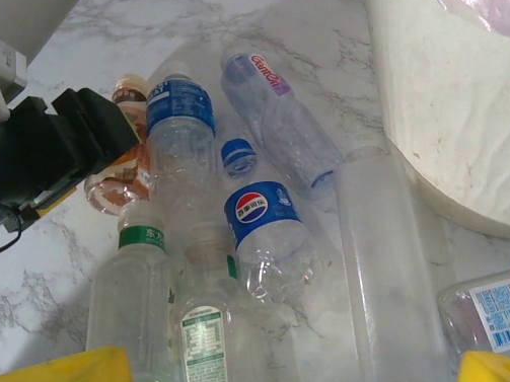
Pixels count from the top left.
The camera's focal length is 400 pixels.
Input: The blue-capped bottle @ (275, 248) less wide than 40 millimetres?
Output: No.
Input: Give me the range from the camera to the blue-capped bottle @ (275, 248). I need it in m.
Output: 0.292
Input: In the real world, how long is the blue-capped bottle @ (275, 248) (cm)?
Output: 14.9
